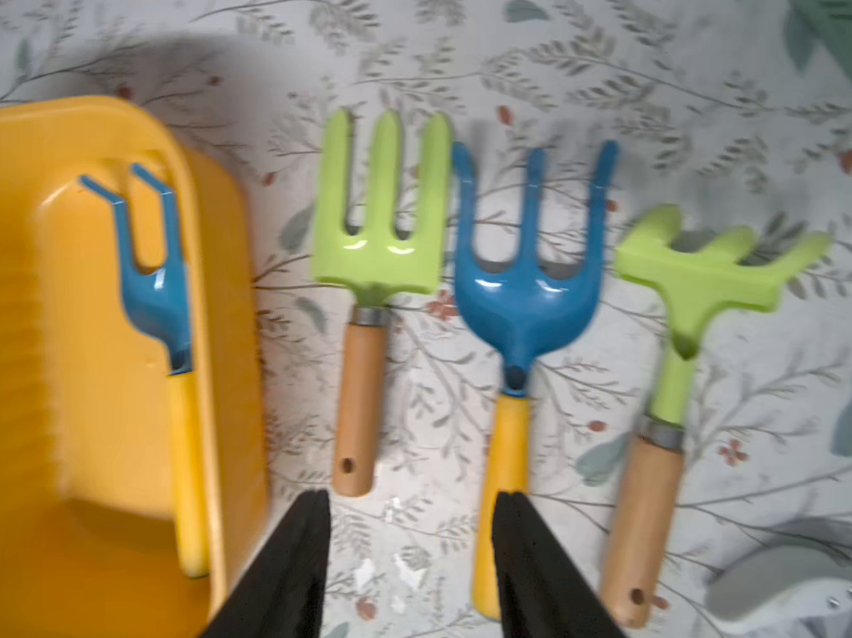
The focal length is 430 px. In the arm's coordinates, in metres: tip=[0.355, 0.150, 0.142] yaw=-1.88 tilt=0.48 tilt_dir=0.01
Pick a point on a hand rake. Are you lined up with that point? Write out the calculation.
Hand rake: pixel (701, 282)
Going straight down, the gripper lands at: (462, 366)
Gap right in the image ≈ 0.115 m
Gap up in the image ≈ 0.045 m
Image right, in the arm's axes = (cos(yaw), sin(yaw)) = (cos(-1.88), sin(-1.88)) = (-0.304, -0.953)
Image up, in the arm's axes = (-sin(yaw), cos(yaw)) = (0.953, -0.304)
Move = gap right · image right + gap up · image up = 0.115 · (-0.304, -0.953) + 0.045 · (0.953, -0.304) = (0.008, -0.123) m
Goal = tip + move = (0.355, 0.150) + (0.008, -0.123) = (0.363, 0.027) m
Distance to move = √(0.008² + (-0.123)²) = 0.123 m
Lined up (within 0.02 m)? 0.123 ≥ 0.02, so no
